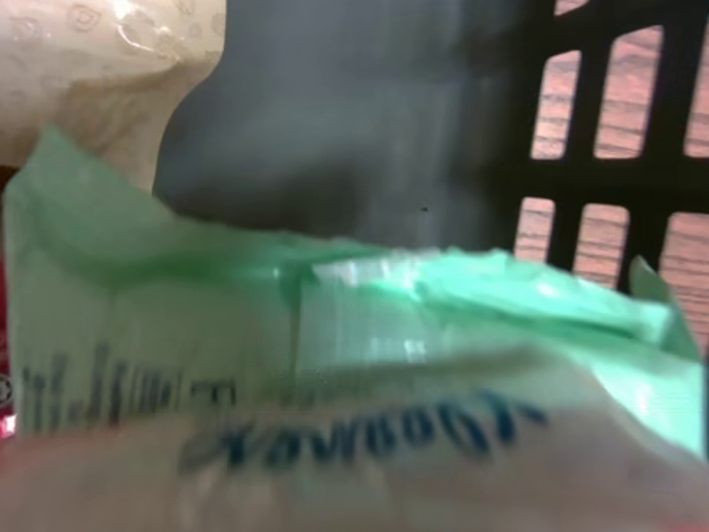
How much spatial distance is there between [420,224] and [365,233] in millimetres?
17

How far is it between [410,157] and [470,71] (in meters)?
0.03

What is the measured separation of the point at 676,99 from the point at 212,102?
109mm

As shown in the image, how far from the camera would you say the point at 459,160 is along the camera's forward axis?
154 mm

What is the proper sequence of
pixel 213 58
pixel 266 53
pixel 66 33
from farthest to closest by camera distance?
pixel 266 53 > pixel 213 58 > pixel 66 33

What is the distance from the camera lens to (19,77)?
0.300 feet

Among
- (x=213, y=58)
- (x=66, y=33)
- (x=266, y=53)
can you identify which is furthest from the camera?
(x=266, y=53)

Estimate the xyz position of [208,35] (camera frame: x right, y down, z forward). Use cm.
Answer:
(-3.3, -5.1, 11.2)

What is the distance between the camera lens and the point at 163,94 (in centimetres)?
11.3

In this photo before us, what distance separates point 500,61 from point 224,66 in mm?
78

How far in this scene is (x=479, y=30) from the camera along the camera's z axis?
148 millimetres

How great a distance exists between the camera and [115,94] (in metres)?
0.10

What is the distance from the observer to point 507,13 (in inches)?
5.74

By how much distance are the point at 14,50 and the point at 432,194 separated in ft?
0.36

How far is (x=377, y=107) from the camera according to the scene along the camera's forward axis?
0.484 feet

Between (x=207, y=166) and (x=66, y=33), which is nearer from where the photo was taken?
(x=66, y=33)

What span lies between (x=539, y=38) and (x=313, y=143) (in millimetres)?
67

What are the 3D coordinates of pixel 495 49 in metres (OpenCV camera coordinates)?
(0.040, -0.062, 0.148)

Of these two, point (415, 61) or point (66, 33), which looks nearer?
point (66, 33)

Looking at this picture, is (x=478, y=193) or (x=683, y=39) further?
(x=478, y=193)

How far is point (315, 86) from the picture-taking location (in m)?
0.14

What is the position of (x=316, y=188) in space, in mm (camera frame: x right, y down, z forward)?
(-11, -23, 148)

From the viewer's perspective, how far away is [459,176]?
15.4cm
